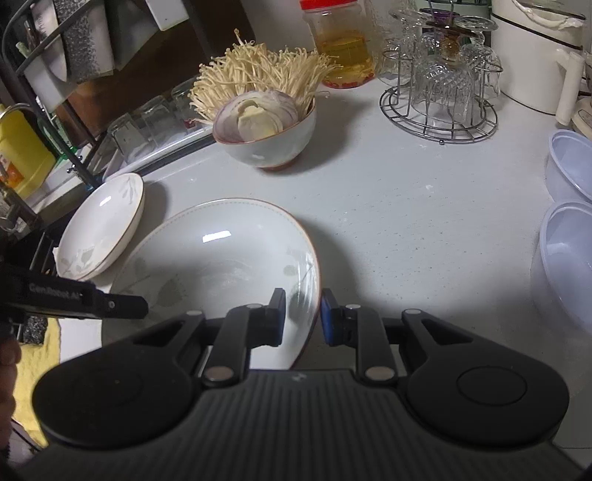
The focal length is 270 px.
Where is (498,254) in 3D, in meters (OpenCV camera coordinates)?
(0.170, 0.024, 0.189)

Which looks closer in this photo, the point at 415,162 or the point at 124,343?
the point at 124,343

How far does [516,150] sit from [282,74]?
11.65 inches

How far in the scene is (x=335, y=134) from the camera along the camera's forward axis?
33.5 centimetres

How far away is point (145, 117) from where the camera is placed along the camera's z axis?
396 mm

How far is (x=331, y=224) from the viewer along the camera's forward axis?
250 mm

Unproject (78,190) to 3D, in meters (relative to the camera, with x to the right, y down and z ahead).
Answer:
(-0.515, -0.084, 0.479)

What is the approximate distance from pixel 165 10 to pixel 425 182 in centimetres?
37.6

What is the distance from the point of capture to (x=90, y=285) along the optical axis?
129 millimetres

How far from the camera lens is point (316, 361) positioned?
0.584ft

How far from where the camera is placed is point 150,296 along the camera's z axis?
19.4 centimetres

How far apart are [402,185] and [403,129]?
0.319 ft

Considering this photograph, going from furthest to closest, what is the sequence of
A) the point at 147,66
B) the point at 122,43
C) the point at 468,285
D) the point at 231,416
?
the point at 147,66
the point at 122,43
the point at 468,285
the point at 231,416

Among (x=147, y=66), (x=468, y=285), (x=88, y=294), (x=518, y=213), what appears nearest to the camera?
(x=88, y=294)

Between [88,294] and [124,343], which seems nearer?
[124,343]

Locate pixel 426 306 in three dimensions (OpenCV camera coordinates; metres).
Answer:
(0.094, 0.059, 0.184)

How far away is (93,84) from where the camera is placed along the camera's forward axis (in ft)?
1.061

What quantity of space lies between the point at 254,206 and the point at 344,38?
0.339 meters

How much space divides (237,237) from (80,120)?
0.431 meters

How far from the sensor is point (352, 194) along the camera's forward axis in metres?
0.266

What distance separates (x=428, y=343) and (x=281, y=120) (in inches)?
8.83

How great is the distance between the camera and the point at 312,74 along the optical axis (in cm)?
26.9

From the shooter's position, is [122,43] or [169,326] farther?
[122,43]
